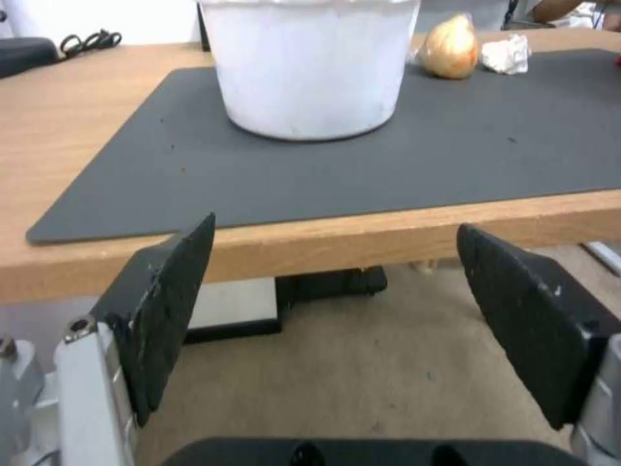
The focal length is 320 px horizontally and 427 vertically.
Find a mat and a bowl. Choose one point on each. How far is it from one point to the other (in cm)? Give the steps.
Mat: pixel (453, 149), depth ≈ 27.7 cm
Bowl: pixel (310, 64), depth ≈ 24.8 cm
Difference across the image ≈ 13.3 cm
Depth difference = 27.7 − 24.8 = 2.9 cm
Total distance = √(difference across the image² + depth difference²) = √(13.3² + 2.9²) = 13.6 cm
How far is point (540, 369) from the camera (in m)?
0.084
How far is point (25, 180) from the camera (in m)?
0.250
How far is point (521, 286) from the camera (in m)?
0.089
